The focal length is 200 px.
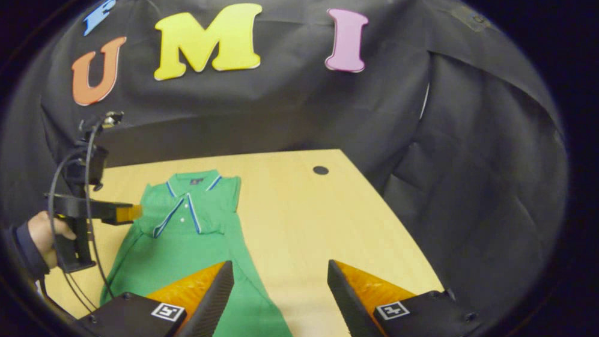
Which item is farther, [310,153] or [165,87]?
[310,153]

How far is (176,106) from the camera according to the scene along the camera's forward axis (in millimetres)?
523

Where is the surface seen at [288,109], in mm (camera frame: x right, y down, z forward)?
(-33, -233, 642)

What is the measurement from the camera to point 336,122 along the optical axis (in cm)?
71.8

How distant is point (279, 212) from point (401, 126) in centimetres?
66.6

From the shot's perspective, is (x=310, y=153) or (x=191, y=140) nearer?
(x=191, y=140)

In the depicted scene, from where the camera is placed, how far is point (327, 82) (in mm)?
605

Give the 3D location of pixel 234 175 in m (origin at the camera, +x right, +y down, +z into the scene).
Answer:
(-0.208, 0.025, 0.595)

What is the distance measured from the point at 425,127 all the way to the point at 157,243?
1048 millimetres

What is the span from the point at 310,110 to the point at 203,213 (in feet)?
1.691

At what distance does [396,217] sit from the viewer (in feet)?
1.596

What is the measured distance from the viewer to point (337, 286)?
107 mm

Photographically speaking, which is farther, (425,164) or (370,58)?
(425,164)

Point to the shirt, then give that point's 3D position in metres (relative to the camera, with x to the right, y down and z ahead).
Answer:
[182,242], at (-0.253, 0.182, 0.334)

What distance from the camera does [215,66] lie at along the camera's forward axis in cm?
49.0

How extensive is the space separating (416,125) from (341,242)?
696mm

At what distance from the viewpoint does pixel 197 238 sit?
1.170 feet

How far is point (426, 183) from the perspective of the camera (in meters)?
0.765
